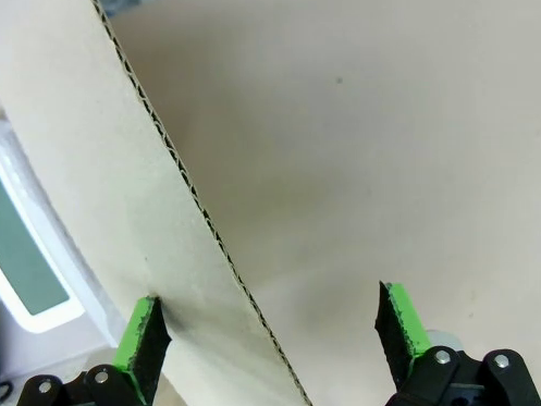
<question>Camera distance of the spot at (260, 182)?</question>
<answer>The picture puts the spot at (260, 182) at a depth of 11.3 inches.</answer>
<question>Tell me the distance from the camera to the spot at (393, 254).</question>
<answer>In this image, the depth of the spot at (393, 254) is roughly 12.4 inches.</answer>
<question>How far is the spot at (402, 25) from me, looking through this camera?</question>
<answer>The spot at (402, 25) is at a depth of 10.5 inches.</answer>
